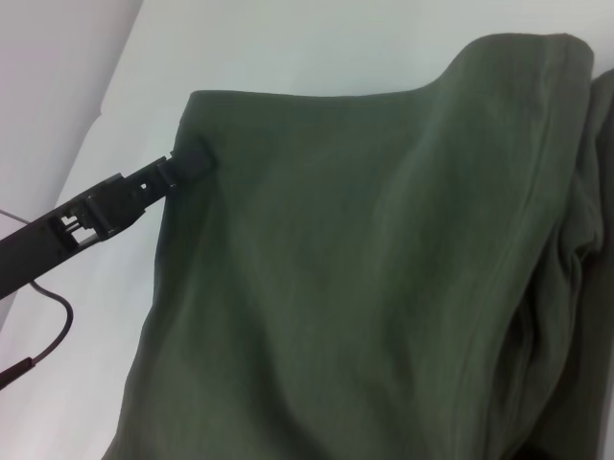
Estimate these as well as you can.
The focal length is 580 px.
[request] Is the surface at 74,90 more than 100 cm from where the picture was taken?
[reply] Nope.
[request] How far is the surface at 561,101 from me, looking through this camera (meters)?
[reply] 0.240
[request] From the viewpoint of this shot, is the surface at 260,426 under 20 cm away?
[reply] Nope.
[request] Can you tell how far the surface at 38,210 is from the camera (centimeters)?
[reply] 73.8
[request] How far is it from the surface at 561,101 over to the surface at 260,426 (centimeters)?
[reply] 20.1
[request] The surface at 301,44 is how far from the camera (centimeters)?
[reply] 42.9
